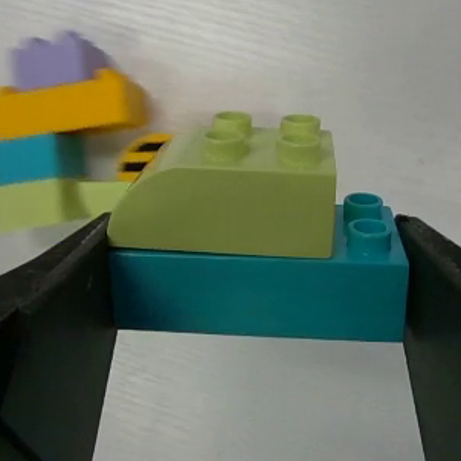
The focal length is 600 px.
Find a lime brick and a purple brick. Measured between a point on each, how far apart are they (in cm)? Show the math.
Lime brick: pixel (234, 185), depth ≈ 12.0 cm
Purple brick: pixel (43, 63), depth ≈ 25.2 cm
Difference in the image plane ≈ 9.5 cm
Depth difference = 25.2 - 12.0 = 13.2 cm
Straight-line distance = √(difference in the image plane² + depth difference²) = √(9.5² + 13.2²) = 16.3 cm
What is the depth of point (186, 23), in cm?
27.8
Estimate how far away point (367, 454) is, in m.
0.257
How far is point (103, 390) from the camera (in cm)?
12.8
